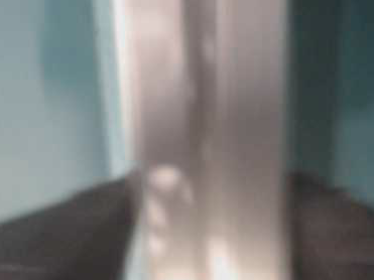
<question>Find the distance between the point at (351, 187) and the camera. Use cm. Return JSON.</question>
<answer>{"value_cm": 18.3}</answer>
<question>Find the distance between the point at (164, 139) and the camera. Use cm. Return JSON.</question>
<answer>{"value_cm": 12.0}</answer>
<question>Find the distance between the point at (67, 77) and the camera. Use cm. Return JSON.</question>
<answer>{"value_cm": 17.3}</answer>
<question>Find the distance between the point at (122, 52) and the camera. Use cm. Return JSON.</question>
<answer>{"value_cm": 11.5}</answer>
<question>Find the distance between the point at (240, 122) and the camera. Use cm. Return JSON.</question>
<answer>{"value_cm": 11.8}</answer>
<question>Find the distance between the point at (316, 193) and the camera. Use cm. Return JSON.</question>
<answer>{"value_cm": 12.0}</answer>
